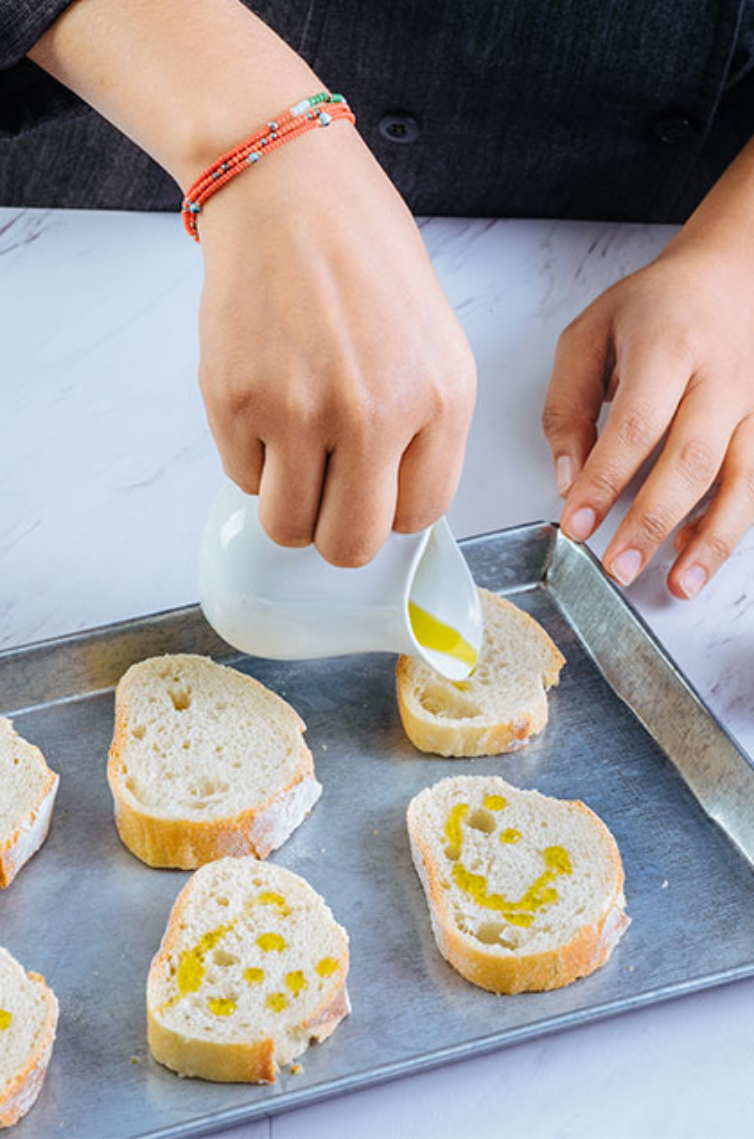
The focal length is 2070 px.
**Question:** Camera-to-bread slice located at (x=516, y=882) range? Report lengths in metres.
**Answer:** 0.705 m.

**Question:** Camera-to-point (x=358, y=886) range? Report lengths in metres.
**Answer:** 0.705 m.

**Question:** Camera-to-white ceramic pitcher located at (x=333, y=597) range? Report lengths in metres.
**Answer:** 0.702 m.

